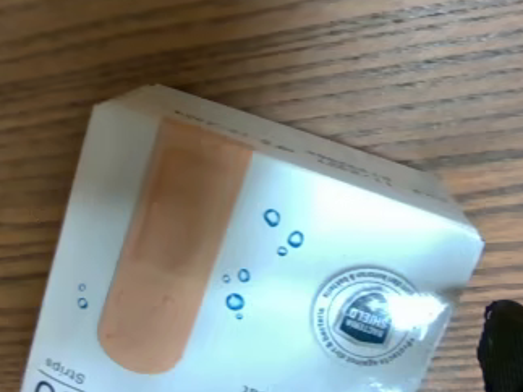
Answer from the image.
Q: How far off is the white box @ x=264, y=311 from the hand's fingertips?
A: It measures 1.5 cm.
